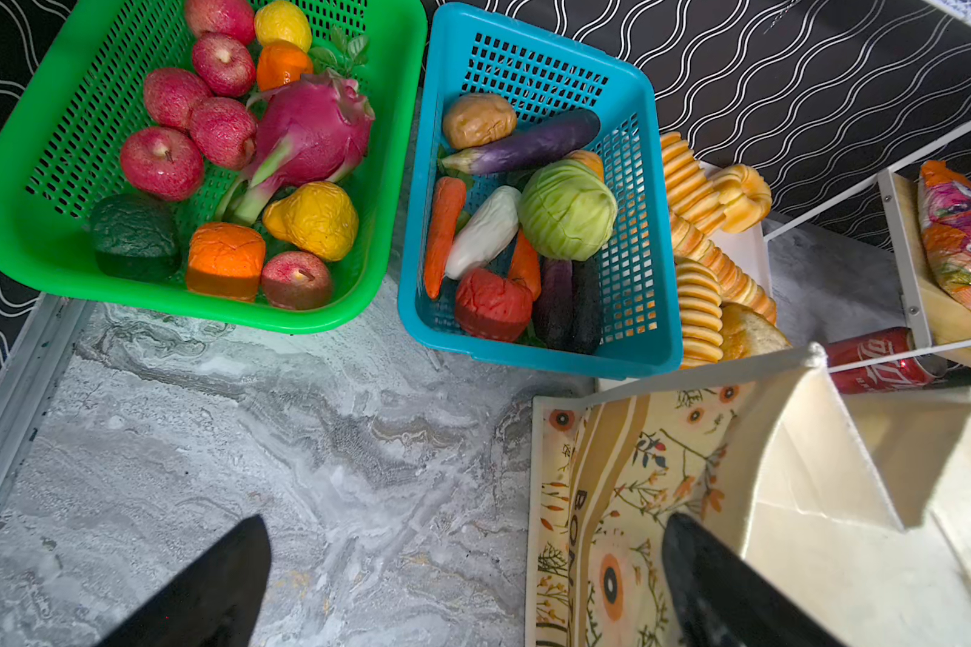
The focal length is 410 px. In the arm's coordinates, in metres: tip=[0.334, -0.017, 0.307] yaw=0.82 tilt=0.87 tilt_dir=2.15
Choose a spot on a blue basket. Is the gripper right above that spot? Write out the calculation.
Blue basket: at (527, 351)
Spot straight below the gripper: (375, 496)
Error right in the picture ≈ 0.108 m
Error up in the picture ≈ 0.103 m
Picture right, in the arm's axes = (cos(yaw), sin(yaw)) = (cos(0.82), sin(0.82)) = (0.682, 0.731)
Picture up, in the arm's axes = (-sin(yaw), cos(yaw)) = (-0.731, 0.682)
Move = error right × picture right + error up × picture up = 0.108 × (0.682, 0.731) + 0.103 × (-0.731, 0.682) = (-0.002, 0.149) m
Target = tip + move = (0.334, -0.017) + (-0.002, 0.149) = (0.332, 0.132) m
Distance to move = √((-0.002)² + 0.149²) = 0.149 m
Lined up (within 0.02 m)? 0.149 ≥ 0.02, so no
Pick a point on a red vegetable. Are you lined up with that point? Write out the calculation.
Red vegetable: at (491, 304)
Spot straight below the gripper: (375, 496)
Error right in the picture ≈ 0.088 m
Error up in the picture ≈ 0.152 m
Picture right, in the arm's axes = (cos(yaw), sin(yaw)) = (cos(0.82), sin(0.82)) = (0.682, 0.731)
Picture up, in the arm's axes = (-sin(yaw), cos(yaw)) = (-0.731, 0.682)
Move = error right × picture right + error up × picture up = 0.088 × (0.682, 0.731) + 0.152 × (-0.731, 0.682) = (-0.051, 0.168) m
Target = tip + move = (0.334, -0.017) + (-0.051, 0.168) = (0.283, 0.151) m
Distance to move = √((-0.051)² + 0.168²) = 0.176 m
Lined up (within 0.02 m)? 0.176 ≥ 0.02, so no
